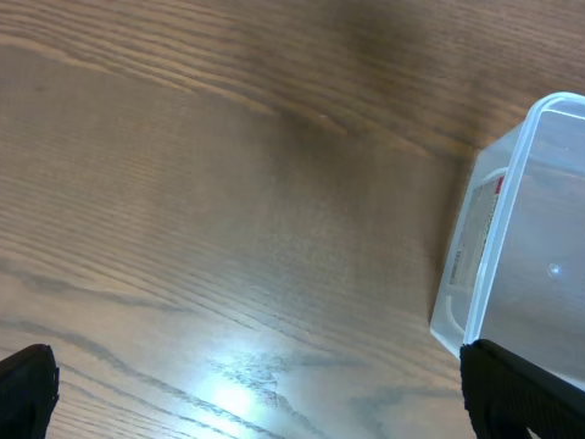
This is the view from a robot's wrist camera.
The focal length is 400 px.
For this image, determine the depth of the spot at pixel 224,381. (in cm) 32.9
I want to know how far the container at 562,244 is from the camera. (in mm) 335
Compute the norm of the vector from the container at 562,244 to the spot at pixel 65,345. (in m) 0.428
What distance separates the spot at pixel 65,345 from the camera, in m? 0.330
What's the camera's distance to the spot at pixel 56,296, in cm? 33.3
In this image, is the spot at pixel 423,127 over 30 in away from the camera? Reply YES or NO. NO
